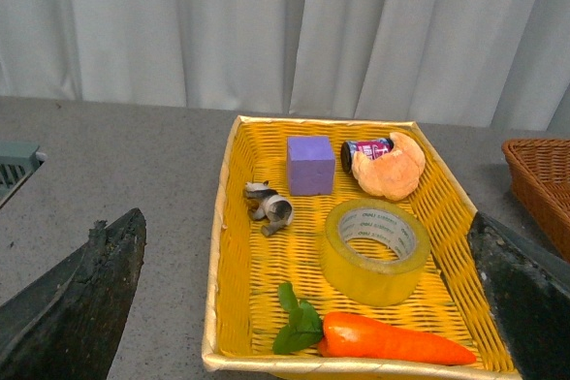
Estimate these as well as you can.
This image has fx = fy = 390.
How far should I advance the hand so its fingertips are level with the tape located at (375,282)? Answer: Approximately 7.0in.
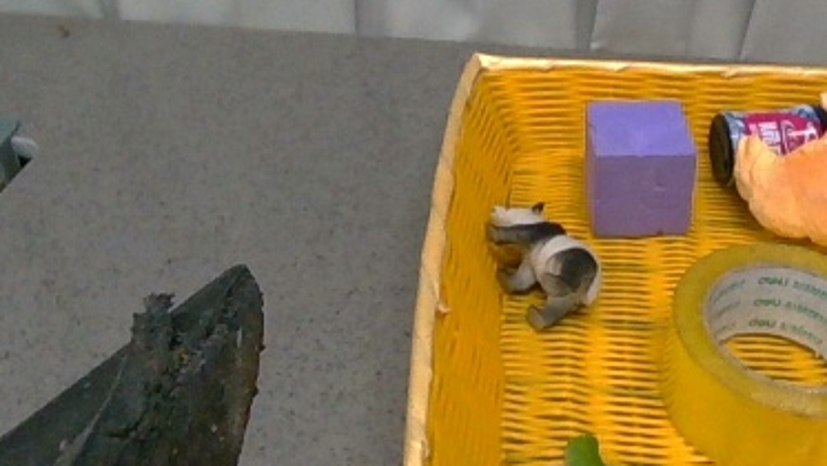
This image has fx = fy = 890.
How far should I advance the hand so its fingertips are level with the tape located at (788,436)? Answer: Approximately 7.0in.
